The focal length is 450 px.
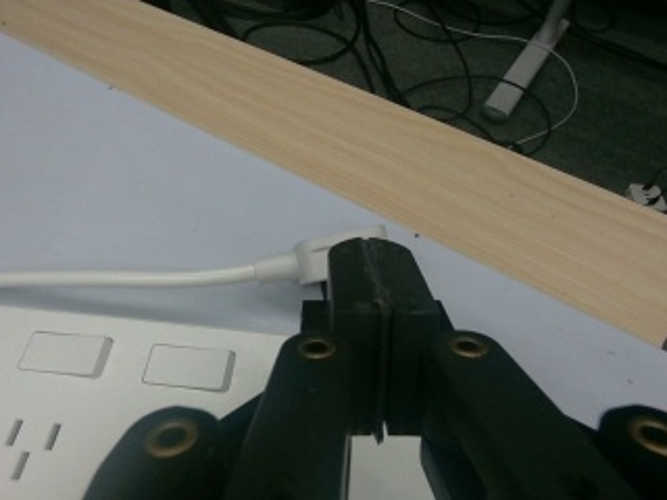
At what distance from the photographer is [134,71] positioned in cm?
30.9

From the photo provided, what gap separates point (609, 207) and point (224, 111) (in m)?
0.237

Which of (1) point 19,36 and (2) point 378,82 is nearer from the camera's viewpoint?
(1) point 19,36

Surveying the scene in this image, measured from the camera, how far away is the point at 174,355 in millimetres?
156

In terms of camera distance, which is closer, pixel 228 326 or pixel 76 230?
pixel 228 326

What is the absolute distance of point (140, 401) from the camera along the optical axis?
0.148 m

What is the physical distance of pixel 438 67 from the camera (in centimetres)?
131.6

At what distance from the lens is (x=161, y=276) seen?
0.177 meters

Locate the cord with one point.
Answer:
(82,278)

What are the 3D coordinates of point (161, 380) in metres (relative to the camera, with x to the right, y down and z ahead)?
(-0.058, 0.044, 0.152)

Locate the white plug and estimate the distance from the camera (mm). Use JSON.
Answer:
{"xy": [317, 259], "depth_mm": 169}

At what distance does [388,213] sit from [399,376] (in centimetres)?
18.0

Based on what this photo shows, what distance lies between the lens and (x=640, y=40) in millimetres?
1402

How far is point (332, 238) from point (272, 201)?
68mm

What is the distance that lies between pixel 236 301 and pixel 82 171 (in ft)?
0.377

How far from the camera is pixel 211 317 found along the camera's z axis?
0.192 meters

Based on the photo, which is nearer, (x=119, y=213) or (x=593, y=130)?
(x=119, y=213)

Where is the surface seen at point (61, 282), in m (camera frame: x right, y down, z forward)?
(-0.111, 0.013, 0.182)

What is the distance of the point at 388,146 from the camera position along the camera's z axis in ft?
0.908
